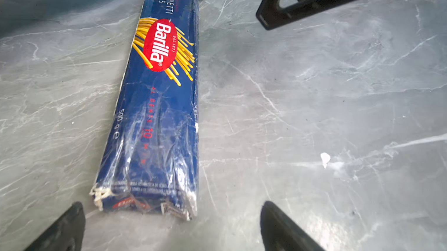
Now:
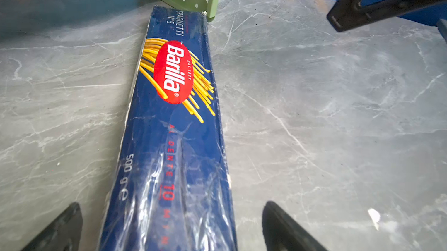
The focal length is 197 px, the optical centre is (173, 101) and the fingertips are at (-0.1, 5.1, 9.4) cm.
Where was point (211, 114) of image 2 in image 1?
[189, 79]
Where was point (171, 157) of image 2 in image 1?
[151, 110]
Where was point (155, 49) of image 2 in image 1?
[146, 27]
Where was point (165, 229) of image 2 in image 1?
[144, 155]
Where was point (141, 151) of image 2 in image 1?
[129, 107]
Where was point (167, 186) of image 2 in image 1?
[147, 129]
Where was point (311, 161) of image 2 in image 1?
[279, 118]
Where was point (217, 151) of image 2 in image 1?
[189, 107]
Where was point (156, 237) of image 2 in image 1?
[137, 160]
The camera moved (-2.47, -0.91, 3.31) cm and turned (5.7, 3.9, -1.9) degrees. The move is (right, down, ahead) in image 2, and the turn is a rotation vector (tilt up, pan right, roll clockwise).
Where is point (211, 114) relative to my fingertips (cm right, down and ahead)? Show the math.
Match in image 1: (189, 79)
Lens distortion: small
With the camera's turn undone = (189, 79) rotated by (-5.7, -3.9, 1.9) degrees = (176, 99)
Disparity in x = 176 - 211 = -35 px
Pixels from centre = 176 - 173 = 3 px
Depth = (focal length * move right - pixels from centre * move ahead) / disparity = (197 * (-2.47) - 3 * 3.31) / (-35) = (-486.59 - 9.93) / (-35) = -496.52 / (-35) = 14.2 cm
Right of the camera = (x - centre x) * depth / focal length = (211 - 173) * 14.2 / 197 = 2.7 cm
Down from the camera = (y - centre y) * depth / focal length = (114 - 101) * 14.2 / 197 = 0.9 cm
From the fingertips = (right, down, depth) - fingertips = (2.7, 0.9, 14.2) - (-0.1, 5.1, 9.4) = (2.8, -4.2, 4.8) cm
Is that point where the fingertips would close? no
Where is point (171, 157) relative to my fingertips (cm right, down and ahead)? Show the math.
Match in image 1: (151, 110)
Lens distortion: small
With the camera's turn undone = (151, 110) rotated by (-5.7, -3.9, 1.9) degrees = (136, 129)
Disparity in x = 136 - 171 = -35 px
Pixels from centre = 136 - 173 = -37 px
Depth = (focal length * move right - pixels from centre * move ahead) / disparity = (197 * (-2.47) - (-37) * 3.31) / (-35) = (-486.59 - (-122.47)) / (-35) = -364.12 / (-35) = 10.4 cm
Right of the camera: about -0.1 cm
Down from the camera: about 2.8 cm
From the fingertips = (right, down, depth) - fingertips = (-0.1, 2.8, 10.4) - (-0.1, 5.1, 9.4) = (0.0, -2.3, 1.0) cm
Is that point where the fingertips would close? no
